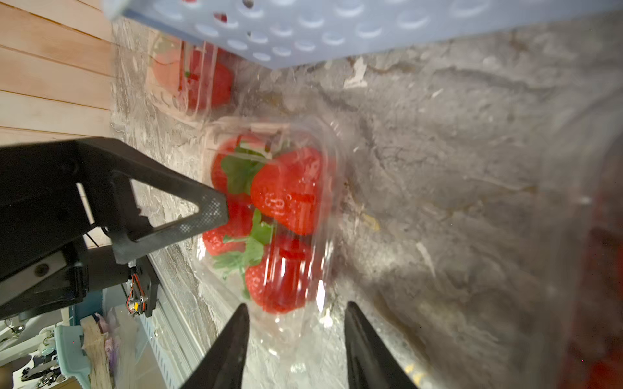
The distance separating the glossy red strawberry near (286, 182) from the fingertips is 0.055 metres.
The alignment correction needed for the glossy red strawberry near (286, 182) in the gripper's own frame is 0.006 metres to the left and 0.048 metres up.
